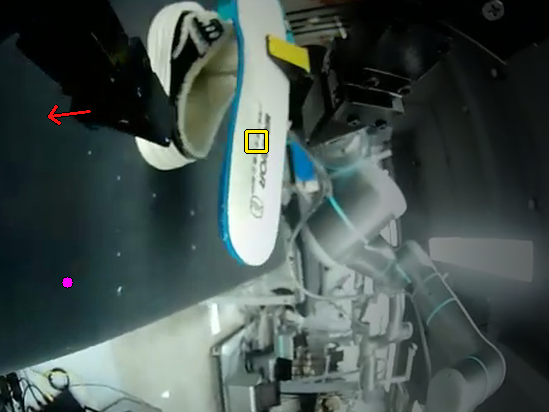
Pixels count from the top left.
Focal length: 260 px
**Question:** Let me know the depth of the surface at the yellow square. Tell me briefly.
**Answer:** About 0.146 meters.

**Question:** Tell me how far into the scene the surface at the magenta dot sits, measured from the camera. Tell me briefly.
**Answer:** It's 0.122 meters away.

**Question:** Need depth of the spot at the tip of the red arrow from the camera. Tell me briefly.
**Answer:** Somewhere near 0.119 meters.

